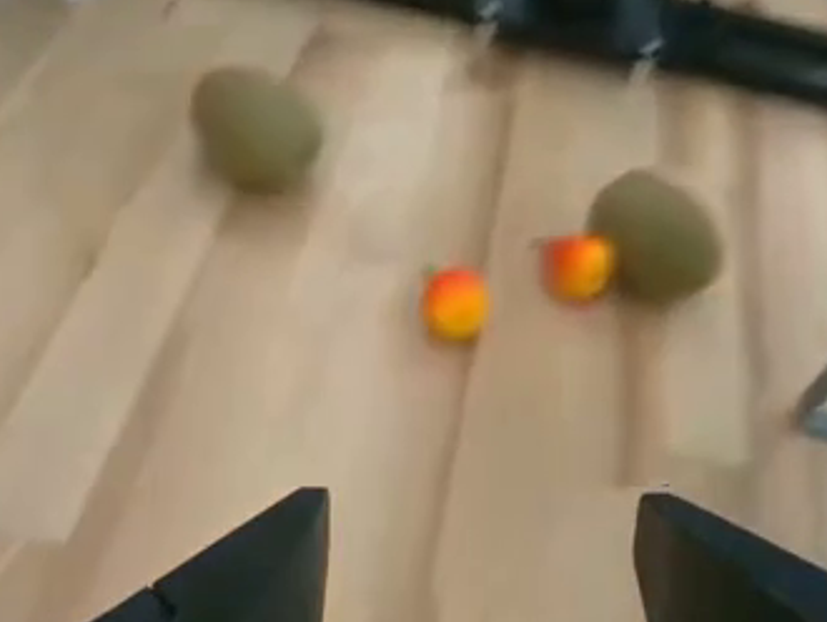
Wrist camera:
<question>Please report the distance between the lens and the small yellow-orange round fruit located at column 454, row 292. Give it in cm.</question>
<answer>approximately 37.9 cm</answer>
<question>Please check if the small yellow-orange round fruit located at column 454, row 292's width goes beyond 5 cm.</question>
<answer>nope</answer>
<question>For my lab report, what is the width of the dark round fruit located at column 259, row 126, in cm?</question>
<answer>approximately 6.8 cm</answer>
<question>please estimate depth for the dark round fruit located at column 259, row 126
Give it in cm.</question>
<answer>approximately 40.5 cm</answer>
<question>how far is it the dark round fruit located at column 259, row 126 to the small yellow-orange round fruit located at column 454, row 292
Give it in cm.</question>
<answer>approximately 13.1 cm</answer>
